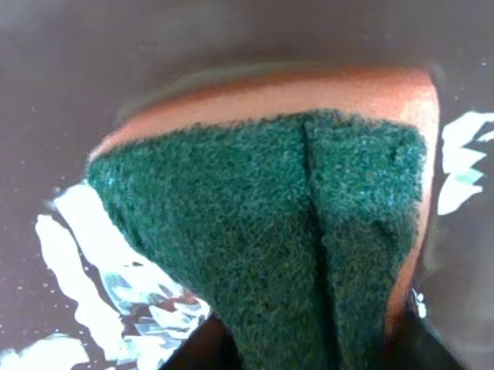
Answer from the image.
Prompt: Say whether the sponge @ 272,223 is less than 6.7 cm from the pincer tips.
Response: Yes

